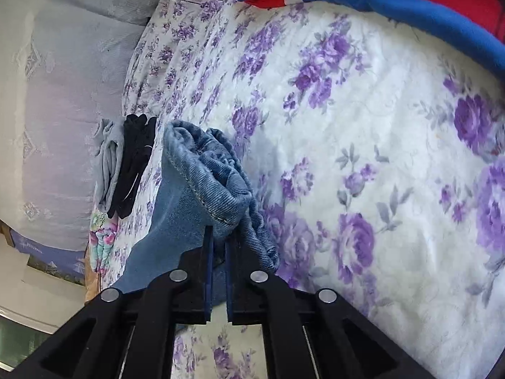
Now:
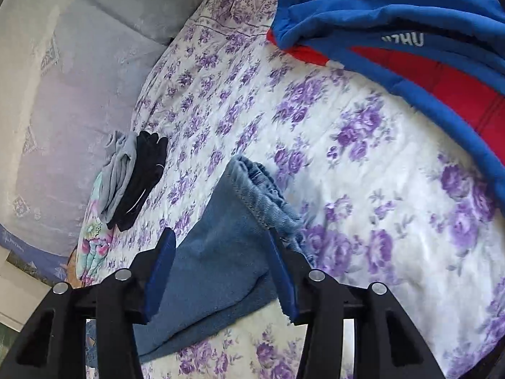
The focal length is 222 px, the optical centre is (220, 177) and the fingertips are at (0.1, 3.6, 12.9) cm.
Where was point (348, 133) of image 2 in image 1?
[308, 73]
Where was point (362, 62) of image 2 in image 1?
out of view
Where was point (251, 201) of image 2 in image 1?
[185, 173]
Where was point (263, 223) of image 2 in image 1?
[200, 199]
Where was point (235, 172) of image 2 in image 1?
[167, 139]
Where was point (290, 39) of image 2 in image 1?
out of view
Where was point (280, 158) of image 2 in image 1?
[238, 119]
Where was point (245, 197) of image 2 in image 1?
[180, 168]
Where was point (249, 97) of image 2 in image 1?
[216, 59]
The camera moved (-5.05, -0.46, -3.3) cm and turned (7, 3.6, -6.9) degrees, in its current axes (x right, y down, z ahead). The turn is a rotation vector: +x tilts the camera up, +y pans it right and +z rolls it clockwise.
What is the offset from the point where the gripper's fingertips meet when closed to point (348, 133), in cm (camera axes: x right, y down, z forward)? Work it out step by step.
Same point in image 1: (308, 73)
Lens distortion: too large to triangulate
Estimated depth ≈ 14.4 cm
Right of the camera ≈ 9.6 cm
Down from the camera ≈ -3.2 cm
Offset = (right, down, depth) − fingertips = (9.6, -3.2, 14.4) − (0.1, 3.6, 12.9) = (9.5, -6.8, 1.5) cm
Is that point where the fingertips would close? no
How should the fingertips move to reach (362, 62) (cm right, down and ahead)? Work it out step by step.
Same point in image 1: out of view, so can't triangulate
Estimated depth ≈ 13.8 cm
Right of the camera ≈ 11.9 cm
Down from the camera ≈ -9.6 cm
Offset = (right, down, depth) − fingertips = (11.9, -9.6, 13.8) − (0.1, 3.6, 12.9) = (11.8, -13.2, 0.9) cm
Is that point where the fingertips would close? no
